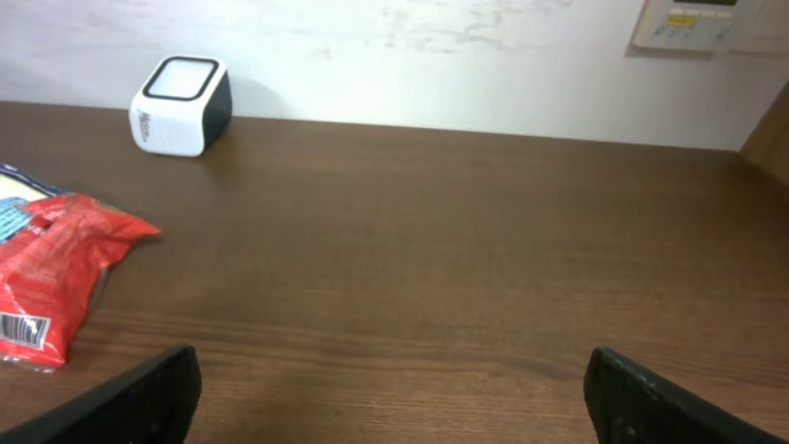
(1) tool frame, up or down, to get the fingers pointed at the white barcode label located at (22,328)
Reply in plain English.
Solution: To aim directly at the white barcode label located at (22,328), the end effector must shift, in its own frame, down.
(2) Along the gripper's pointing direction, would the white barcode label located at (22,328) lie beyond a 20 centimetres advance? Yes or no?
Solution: No
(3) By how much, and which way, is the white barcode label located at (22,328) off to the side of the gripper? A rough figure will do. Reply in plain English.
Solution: The left/right displacement of the white barcode label located at (22,328) relative to the tool tip is 23 centimetres left.
